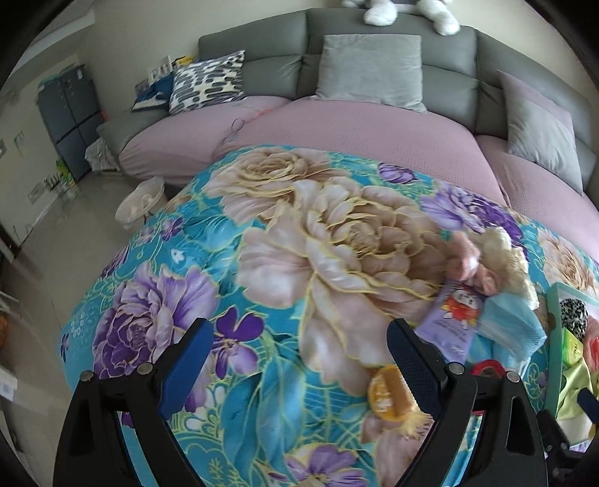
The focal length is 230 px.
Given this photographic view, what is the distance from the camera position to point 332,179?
34.7 centimetres

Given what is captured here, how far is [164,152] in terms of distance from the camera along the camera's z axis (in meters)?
0.70

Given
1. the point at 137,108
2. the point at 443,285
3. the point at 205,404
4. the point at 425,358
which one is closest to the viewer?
the point at 425,358

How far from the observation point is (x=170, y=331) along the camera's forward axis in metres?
0.22

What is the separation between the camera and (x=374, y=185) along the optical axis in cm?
33.6

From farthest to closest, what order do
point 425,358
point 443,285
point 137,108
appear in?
1. point 137,108
2. point 443,285
3. point 425,358

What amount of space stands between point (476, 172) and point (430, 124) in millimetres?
246

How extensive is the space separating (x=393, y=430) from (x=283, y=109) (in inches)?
32.06

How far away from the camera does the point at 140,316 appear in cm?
22.7

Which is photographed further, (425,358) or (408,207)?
(408,207)

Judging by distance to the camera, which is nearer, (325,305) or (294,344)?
(294,344)

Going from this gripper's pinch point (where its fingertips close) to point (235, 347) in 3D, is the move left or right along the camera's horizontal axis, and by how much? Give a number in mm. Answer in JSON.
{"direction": "left", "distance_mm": 61}

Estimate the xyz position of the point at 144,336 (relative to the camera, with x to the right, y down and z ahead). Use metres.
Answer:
(-0.178, 0.091, 0.211)

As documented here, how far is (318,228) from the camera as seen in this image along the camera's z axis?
0.28m

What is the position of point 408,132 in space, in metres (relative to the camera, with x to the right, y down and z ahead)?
(0.275, -0.315, 0.466)

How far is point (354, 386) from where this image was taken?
0.18 meters

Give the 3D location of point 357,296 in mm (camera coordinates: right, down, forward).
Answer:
(61, 39, 230)

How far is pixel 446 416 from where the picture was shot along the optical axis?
0.04m

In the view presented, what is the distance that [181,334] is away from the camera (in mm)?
216

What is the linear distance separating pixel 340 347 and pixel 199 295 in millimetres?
166

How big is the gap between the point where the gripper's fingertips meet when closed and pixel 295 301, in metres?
0.10

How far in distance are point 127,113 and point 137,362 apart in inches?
53.51

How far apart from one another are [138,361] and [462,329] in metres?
0.34

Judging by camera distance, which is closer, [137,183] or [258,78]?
[258,78]

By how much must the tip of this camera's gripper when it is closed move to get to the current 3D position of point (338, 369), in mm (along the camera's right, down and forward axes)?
(37, 66, 60)

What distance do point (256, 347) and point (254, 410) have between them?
0.06 metres

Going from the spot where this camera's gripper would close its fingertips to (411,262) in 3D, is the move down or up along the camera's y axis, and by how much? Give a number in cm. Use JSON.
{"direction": "up", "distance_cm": 2.9}
